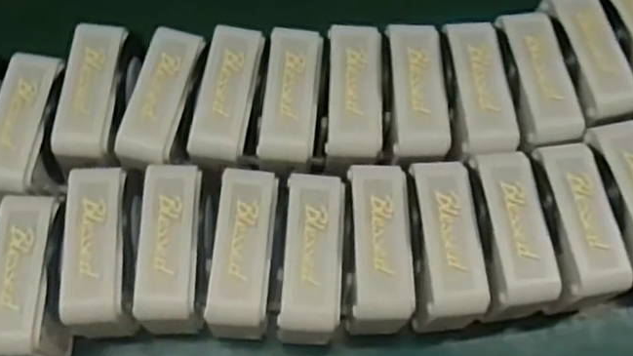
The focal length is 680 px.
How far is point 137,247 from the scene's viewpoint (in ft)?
1.724

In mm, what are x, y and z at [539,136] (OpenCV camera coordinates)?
(185, -35, 573)

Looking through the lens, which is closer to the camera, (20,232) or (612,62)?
(20,232)

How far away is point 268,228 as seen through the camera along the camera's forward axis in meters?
0.533

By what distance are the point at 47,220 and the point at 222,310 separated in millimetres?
155

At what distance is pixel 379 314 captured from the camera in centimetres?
51.9

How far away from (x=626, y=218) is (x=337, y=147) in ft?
0.770

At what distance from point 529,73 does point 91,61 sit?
0.368 metres

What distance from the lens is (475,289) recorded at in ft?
1.699

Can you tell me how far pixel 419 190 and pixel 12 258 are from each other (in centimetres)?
31.7

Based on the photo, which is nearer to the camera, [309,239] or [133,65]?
[309,239]

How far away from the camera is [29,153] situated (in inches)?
21.61

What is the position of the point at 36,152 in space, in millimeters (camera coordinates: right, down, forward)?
(-228, -21, 551)

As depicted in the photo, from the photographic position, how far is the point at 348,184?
0.545 m

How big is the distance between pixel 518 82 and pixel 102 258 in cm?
36.7

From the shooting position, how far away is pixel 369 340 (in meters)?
0.590

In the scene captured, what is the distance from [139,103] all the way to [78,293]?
6.31 inches

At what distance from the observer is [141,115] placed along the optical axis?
0.559 metres

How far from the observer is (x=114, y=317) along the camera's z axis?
1.681ft

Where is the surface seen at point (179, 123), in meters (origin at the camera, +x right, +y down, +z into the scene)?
(-0.113, -0.045, 0.563)
